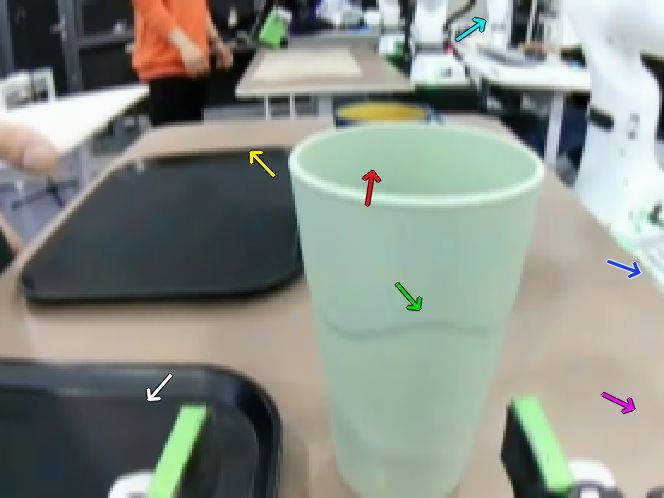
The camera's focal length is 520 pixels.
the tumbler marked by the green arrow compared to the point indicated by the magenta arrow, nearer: the tumbler marked by the green arrow
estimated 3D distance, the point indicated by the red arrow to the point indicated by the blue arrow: 311 millimetres
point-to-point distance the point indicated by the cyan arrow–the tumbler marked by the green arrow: 3366 millimetres
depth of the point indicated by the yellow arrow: 670 millimetres
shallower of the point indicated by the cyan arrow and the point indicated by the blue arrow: the point indicated by the blue arrow
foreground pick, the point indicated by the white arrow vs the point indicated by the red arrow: the point indicated by the red arrow
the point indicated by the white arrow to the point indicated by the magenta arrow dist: 287 millimetres
